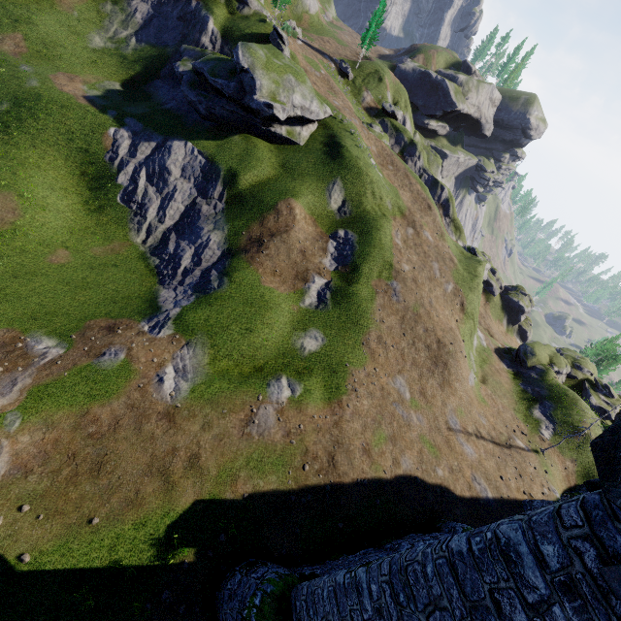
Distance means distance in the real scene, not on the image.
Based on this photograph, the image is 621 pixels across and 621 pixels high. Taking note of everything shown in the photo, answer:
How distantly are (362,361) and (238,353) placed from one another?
9.68 metres

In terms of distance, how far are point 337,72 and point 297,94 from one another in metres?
26.2

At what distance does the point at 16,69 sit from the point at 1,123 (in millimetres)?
7350

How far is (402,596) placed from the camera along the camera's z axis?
7000mm

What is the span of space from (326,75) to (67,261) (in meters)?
45.3

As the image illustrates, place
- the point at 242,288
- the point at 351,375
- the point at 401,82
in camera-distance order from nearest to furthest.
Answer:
the point at 351,375 → the point at 242,288 → the point at 401,82

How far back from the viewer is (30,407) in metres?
15.3

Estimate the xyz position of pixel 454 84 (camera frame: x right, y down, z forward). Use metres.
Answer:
(28.86, -45.18, 62.19)

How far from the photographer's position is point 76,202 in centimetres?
2945

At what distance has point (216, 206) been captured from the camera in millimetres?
31562

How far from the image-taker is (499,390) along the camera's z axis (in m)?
32.6

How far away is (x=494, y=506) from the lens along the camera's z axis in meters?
20.6

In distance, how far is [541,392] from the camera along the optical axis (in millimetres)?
33844

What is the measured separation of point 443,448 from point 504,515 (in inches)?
201

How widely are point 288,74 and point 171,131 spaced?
1393 cm

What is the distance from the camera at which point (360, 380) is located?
23250 millimetres

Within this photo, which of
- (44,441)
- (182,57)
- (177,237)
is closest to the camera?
(44,441)

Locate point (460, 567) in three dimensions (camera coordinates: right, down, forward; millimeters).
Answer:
(2853, 4885, 5910)

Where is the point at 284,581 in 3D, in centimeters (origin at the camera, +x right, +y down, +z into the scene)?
(-97, 1023, 1171)

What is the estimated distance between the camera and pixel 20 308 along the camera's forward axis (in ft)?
68.6

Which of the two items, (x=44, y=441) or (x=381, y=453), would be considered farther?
(x=381, y=453)

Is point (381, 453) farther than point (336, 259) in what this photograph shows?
No

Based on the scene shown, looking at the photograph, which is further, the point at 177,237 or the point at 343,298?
the point at 177,237
